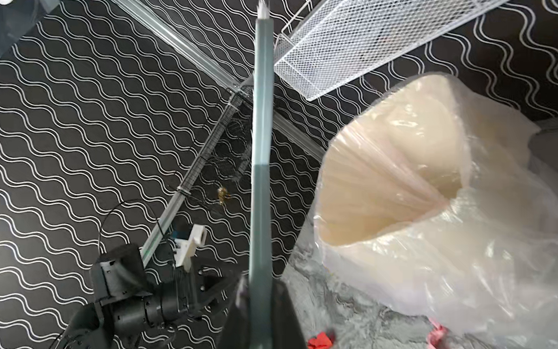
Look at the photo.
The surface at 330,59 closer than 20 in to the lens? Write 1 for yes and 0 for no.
1

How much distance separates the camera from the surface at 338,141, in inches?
18.5 in.

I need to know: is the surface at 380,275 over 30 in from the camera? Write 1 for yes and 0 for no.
0

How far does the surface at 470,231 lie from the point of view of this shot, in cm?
24.8 cm.

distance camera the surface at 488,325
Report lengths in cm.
26.6 cm.

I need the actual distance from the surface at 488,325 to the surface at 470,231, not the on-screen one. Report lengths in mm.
82 mm.

